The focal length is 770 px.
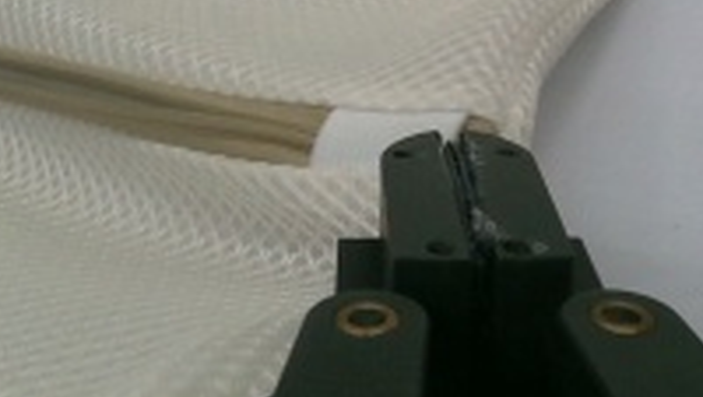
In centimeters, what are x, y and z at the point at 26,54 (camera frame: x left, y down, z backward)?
(7.8, -3.5, -19.0)

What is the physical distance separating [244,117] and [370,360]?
0.350 ft

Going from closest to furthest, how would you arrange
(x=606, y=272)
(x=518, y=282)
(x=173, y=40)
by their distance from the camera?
(x=518, y=282) → (x=606, y=272) → (x=173, y=40)

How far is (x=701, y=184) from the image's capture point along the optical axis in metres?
0.164

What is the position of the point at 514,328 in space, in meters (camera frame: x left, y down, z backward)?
(-0.017, 0.014, -0.079)

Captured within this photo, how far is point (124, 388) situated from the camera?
124 mm

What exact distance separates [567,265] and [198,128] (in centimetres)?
11.0

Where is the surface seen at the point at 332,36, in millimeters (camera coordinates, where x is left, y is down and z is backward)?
(4, -39, -184)

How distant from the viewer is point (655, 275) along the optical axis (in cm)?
15.0

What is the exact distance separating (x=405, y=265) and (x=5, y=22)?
6.10 inches

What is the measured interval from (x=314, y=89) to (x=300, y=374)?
10.6 centimetres

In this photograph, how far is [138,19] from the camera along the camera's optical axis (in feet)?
0.617

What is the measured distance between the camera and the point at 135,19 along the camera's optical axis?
0.188m

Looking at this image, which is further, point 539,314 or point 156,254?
point 156,254

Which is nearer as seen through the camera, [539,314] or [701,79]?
[539,314]

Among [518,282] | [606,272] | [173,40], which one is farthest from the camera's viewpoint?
[173,40]

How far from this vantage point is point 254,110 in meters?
0.166

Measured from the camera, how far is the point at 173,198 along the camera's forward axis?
16.8 cm

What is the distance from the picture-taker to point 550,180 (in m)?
0.173

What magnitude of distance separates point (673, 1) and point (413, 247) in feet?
0.541

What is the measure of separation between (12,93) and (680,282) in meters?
0.159

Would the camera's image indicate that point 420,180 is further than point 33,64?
No

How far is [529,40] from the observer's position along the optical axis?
175 mm
